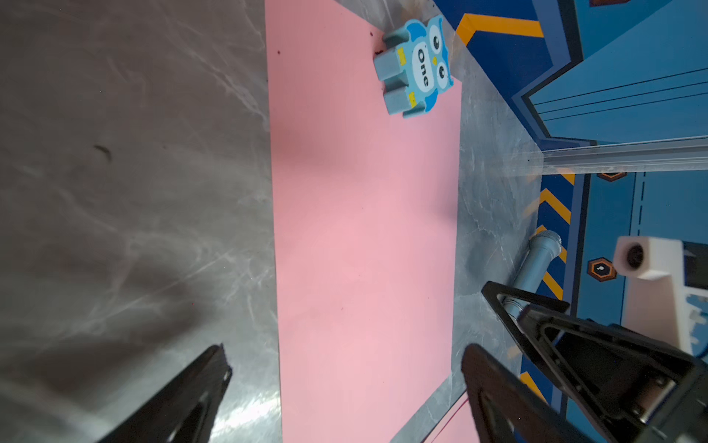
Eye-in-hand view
[request] Is the pink paper located at 364,230 found on the right side of the jaws from the camera's view? True or false?
[reply] true
[request] how should u move the fingers to reach the blue owl block located at 415,65 (side, height, depth)
[reply] right by 4.6 centimetres / up by 9.8 centimetres / forward by 12.6 centimetres
